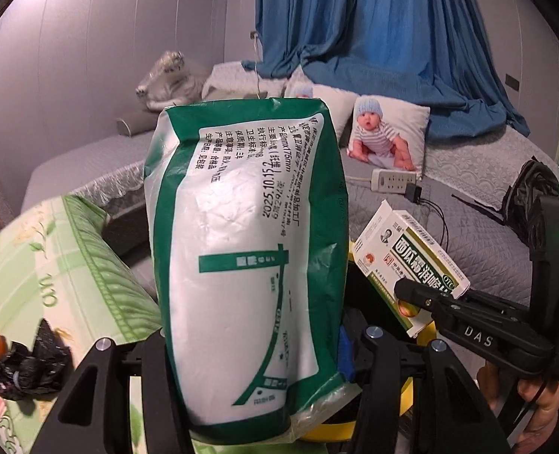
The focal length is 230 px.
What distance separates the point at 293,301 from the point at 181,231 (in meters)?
0.044

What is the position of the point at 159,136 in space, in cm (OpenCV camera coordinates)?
(-5.4, -4.1, 8.8)

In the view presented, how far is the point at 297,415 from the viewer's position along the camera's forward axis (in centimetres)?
7.4

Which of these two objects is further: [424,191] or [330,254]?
[424,191]

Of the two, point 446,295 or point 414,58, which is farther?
point 414,58

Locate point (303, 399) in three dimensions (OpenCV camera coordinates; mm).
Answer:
(11, 71, 75)

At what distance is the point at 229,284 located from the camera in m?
0.064

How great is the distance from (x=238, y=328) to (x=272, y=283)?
1.7cm

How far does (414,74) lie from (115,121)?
2117 mm

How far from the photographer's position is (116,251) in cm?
85.6

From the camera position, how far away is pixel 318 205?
90 millimetres

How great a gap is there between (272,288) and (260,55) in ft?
6.810

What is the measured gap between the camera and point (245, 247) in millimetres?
68

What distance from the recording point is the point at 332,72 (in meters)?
1.121

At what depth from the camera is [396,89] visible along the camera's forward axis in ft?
3.230

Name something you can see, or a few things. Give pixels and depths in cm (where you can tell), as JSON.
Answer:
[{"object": "black crumpled bag", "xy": [33, 363]}, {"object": "green-and-white plastic packet", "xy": [246, 255], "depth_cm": 6.7}]

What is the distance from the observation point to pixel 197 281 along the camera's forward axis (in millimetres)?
62

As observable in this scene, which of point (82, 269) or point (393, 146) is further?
point (393, 146)
